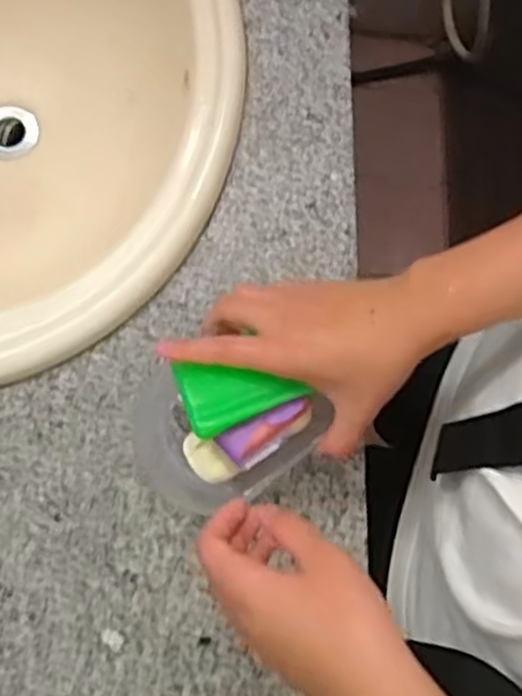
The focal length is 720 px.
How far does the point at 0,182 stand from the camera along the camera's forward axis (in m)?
0.679

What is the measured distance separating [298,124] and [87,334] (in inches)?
9.65

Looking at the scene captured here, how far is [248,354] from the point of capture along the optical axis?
468 mm

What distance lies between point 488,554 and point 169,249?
0.299 metres

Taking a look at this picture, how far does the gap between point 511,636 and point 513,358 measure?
0.509 ft

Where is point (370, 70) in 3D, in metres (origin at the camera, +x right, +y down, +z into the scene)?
(0.228, -0.579, 1.433)

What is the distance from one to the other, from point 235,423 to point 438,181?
41.36 inches

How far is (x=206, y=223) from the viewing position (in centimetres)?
56.5

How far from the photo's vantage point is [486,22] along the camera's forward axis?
1.158 m

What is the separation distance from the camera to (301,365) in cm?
46.3

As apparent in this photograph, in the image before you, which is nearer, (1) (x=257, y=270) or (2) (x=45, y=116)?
(1) (x=257, y=270)

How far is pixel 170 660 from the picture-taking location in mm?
530

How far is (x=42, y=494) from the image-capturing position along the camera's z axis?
1.740 ft

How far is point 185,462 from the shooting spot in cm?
51.2

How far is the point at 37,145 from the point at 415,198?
2.836ft

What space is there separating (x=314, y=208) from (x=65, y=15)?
13.44 inches

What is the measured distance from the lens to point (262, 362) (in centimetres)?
46.7

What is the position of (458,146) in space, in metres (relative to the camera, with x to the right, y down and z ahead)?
(0.380, -0.393, 1.369)

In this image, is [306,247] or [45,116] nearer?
[306,247]

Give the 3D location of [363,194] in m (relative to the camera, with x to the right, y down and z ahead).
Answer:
(0.194, -0.297, 1.355)

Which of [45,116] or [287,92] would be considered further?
[45,116]
